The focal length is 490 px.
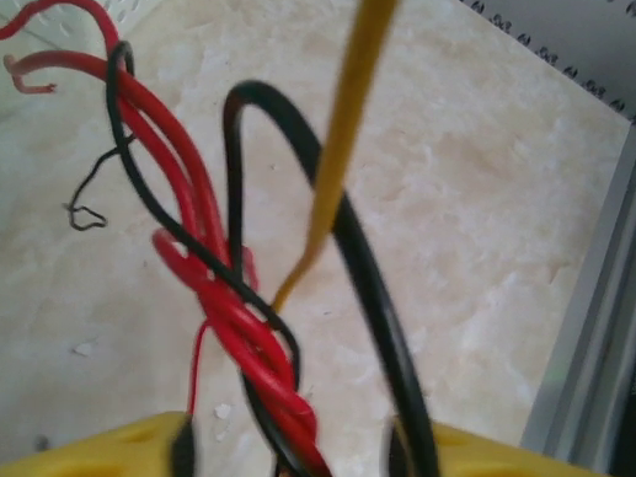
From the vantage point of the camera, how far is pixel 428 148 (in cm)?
35.8

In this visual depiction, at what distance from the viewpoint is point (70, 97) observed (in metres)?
0.281

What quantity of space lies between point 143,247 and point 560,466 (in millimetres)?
224

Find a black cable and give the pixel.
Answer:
(381, 319)

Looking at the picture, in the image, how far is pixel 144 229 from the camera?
258 millimetres

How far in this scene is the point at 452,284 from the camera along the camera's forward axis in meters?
0.307

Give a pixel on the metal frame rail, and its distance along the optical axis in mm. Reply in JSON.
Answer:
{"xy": [603, 332], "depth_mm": 329}

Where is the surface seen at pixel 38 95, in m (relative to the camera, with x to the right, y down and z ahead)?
(-0.163, -0.084, 0.275)

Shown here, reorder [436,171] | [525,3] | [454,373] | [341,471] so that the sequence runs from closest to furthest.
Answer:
[341,471] < [454,373] < [436,171] < [525,3]

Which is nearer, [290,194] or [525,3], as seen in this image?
[290,194]

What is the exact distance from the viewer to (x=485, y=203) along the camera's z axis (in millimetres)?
350

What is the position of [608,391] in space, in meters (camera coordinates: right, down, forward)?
(0.182, 0.096, 0.309)

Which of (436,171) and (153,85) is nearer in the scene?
(153,85)

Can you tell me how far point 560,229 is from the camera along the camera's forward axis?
1.189 ft

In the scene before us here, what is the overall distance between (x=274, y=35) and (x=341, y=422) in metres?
0.275

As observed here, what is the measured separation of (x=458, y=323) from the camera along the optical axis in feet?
0.966

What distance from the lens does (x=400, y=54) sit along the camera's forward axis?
39.9cm

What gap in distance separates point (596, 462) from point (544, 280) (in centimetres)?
11.4

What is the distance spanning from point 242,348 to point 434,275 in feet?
0.742
